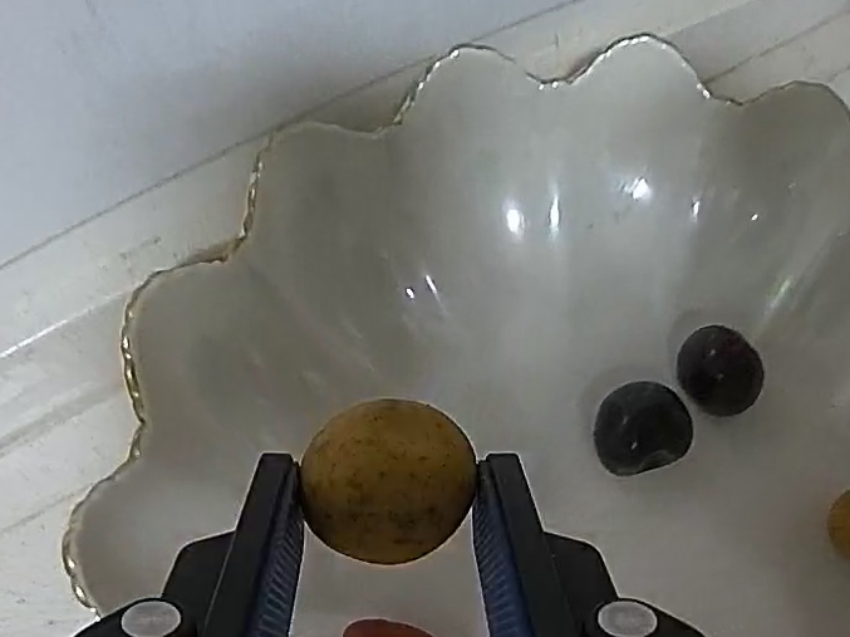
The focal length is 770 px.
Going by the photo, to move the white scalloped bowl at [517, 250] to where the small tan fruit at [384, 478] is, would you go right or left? left
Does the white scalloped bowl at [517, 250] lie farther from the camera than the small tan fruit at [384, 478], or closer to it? farther
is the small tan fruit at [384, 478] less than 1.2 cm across no
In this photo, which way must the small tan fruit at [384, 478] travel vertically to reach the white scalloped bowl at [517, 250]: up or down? up
